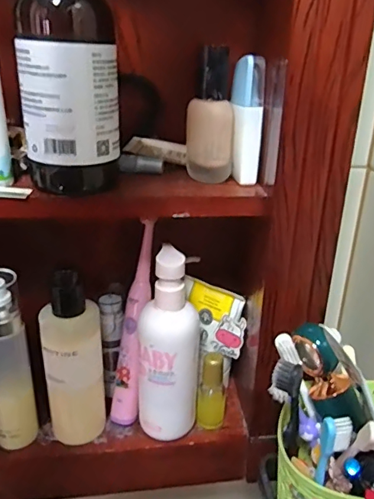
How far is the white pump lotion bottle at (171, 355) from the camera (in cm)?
44.4
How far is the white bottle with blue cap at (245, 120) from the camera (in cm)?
39.2
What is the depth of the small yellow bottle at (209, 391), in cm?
47.4
